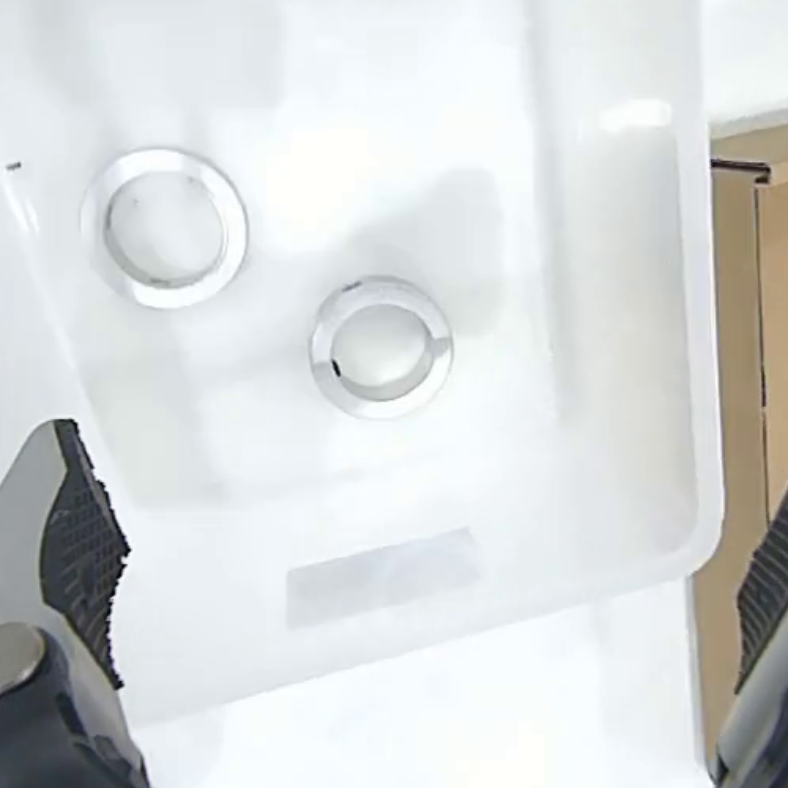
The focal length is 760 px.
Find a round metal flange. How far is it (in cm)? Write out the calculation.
Pixel: (115, 265)
Edge pixels: (82, 228), (246, 228)
Apparent size = 246 - 82 = 164 px
True size ≈ 5.0 cm
Depth = focal length * true size / apparent size = 760 * 5.0 / 164 = 23.2 cm
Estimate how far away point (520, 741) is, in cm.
36.1
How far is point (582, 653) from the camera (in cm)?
35.3
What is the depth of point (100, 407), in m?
0.26
